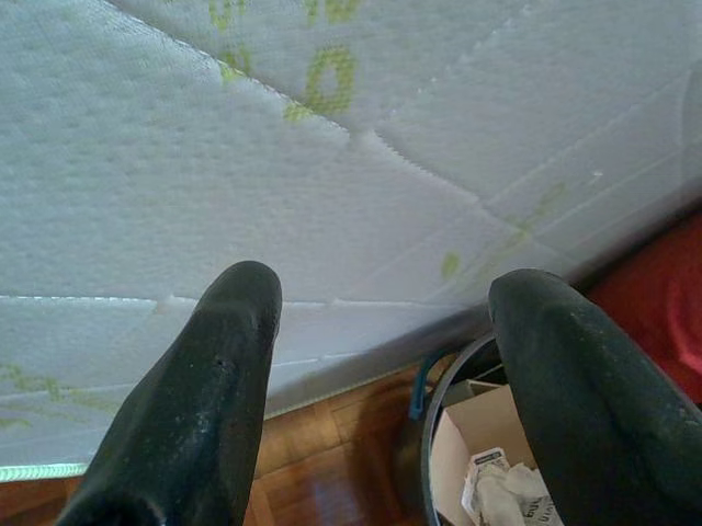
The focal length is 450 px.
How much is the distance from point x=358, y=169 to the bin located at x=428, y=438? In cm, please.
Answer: 31.9
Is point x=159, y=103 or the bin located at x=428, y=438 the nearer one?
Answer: point x=159, y=103
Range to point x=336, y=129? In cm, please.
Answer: 14.0
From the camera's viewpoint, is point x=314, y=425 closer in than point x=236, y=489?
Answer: no
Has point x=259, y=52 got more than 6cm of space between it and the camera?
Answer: yes
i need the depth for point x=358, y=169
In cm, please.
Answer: 16.1
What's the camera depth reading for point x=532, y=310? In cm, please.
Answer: 8.3
